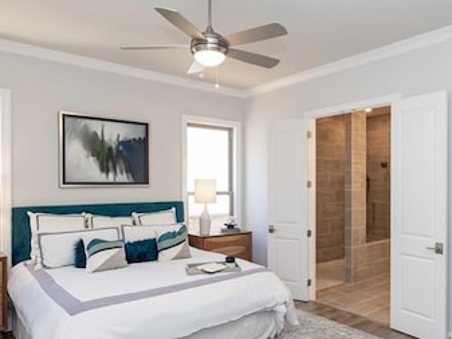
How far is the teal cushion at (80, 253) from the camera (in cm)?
347.1
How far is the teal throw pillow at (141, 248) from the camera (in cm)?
368.4
